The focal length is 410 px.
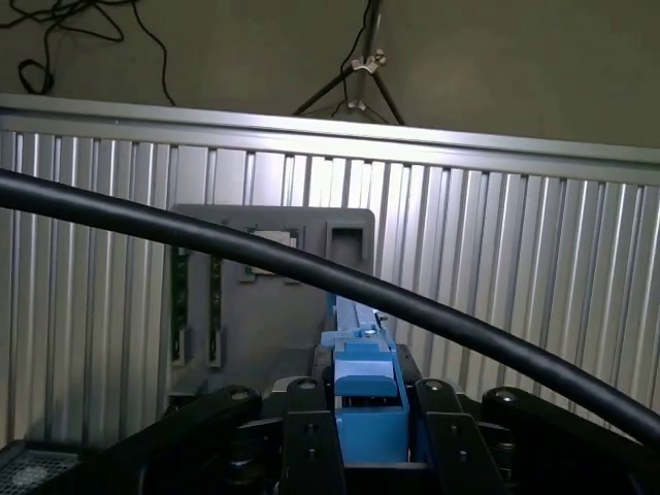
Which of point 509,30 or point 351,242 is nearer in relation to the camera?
point 351,242

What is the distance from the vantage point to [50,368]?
1.415ft

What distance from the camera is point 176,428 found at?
8.7 cm

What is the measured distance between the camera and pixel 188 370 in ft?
1.36

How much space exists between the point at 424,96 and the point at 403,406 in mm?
1300

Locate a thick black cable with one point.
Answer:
[259,255]

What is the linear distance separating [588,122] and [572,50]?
23.3 cm

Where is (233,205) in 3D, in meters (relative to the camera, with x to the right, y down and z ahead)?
(-0.097, -0.047, 0.409)

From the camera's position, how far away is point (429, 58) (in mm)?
1264

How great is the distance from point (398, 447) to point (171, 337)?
0.34 meters

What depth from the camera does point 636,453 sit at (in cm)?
8.0

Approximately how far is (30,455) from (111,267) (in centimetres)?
21.3

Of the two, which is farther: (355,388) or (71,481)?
(355,388)

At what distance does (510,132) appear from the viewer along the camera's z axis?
126.8 centimetres

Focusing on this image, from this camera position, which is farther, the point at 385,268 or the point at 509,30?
the point at 509,30

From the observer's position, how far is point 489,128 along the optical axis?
1.26 meters

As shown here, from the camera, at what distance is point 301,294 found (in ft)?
1.36

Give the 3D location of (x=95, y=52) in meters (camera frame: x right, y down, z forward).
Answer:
(-0.720, -0.614, 1.233)
